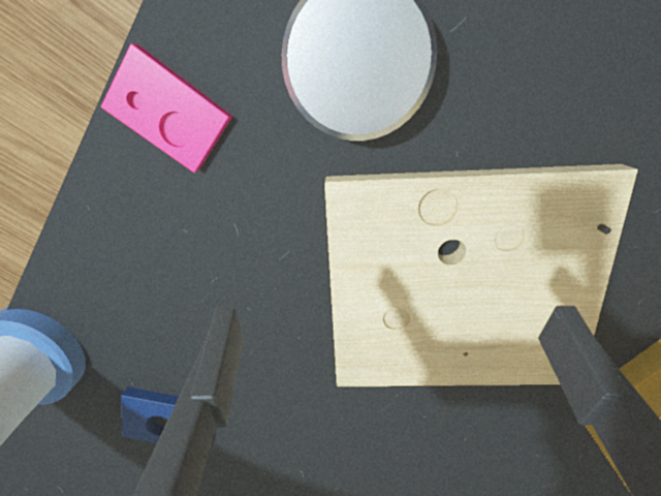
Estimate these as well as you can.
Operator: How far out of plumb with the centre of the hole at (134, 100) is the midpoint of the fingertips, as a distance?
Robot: 166mm
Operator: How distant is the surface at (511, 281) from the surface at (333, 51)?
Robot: 196mm
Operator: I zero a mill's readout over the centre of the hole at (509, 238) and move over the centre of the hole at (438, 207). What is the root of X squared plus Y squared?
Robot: 55mm
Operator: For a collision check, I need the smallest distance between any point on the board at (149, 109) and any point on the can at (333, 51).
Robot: 45mm
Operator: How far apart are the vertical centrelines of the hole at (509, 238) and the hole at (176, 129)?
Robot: 234mm
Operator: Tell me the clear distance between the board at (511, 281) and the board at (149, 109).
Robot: 74mm
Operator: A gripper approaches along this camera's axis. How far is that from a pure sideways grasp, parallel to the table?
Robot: 66 deg
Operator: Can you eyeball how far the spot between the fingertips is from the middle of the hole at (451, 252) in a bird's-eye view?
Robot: 67mm
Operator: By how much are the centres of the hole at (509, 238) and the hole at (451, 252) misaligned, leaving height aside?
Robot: 39mm
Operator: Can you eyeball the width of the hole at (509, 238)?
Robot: 20mm
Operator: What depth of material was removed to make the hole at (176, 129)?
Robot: 5mm
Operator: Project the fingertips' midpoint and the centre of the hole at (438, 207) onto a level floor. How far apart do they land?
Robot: 44mm
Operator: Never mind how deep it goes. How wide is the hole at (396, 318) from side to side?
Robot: 21mm
